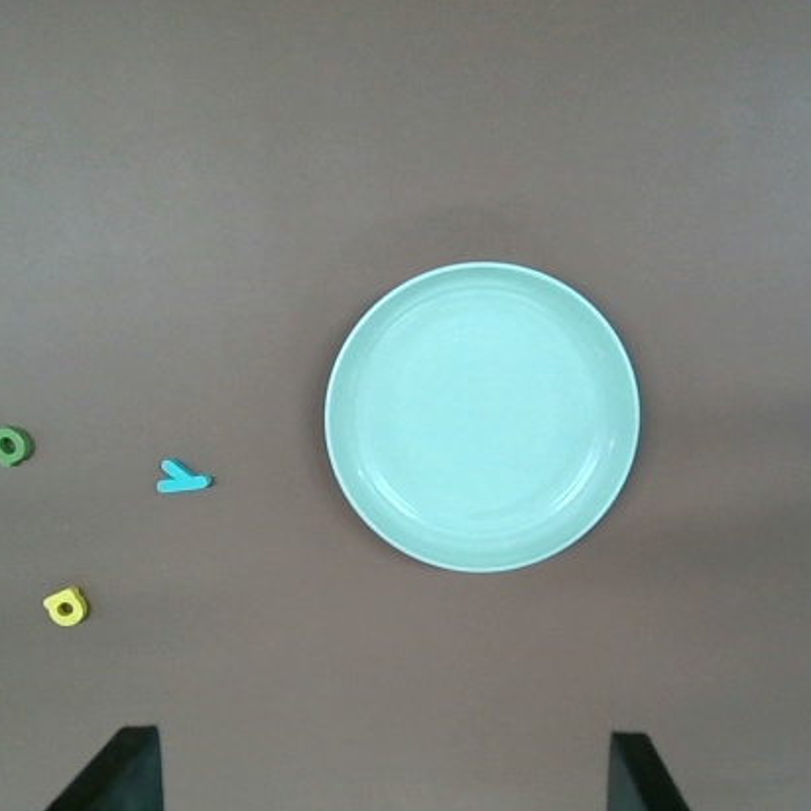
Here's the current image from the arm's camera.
For the TCP to aim directly at the green plate at pixel (483, 414), the required in-plane correction is 41 millimetres to the right and 58 millimetres up.
The green plate at pixel (483, 414) lies ahead of the gripper tips, along the gripper axis, by 345 millimetres.
